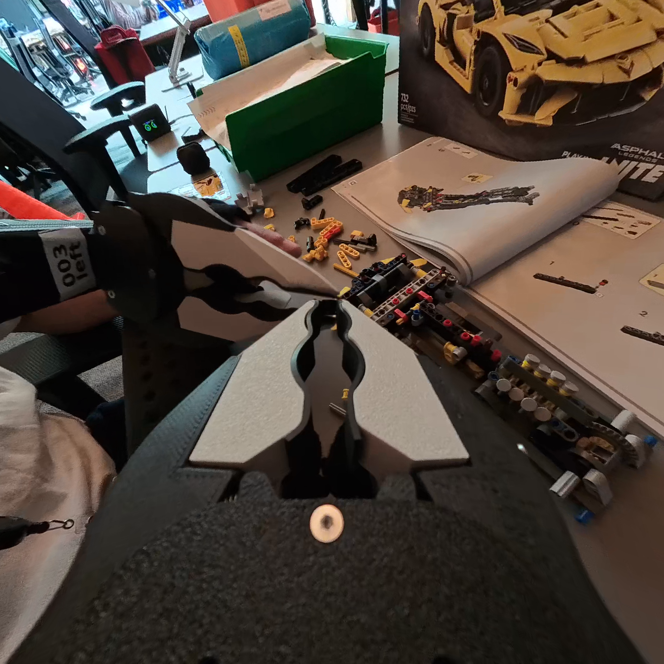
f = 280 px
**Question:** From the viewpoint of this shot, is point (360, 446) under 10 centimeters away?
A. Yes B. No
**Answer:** A

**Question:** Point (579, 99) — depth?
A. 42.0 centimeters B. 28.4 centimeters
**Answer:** B

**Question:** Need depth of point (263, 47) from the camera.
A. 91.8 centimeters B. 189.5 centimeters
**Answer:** A

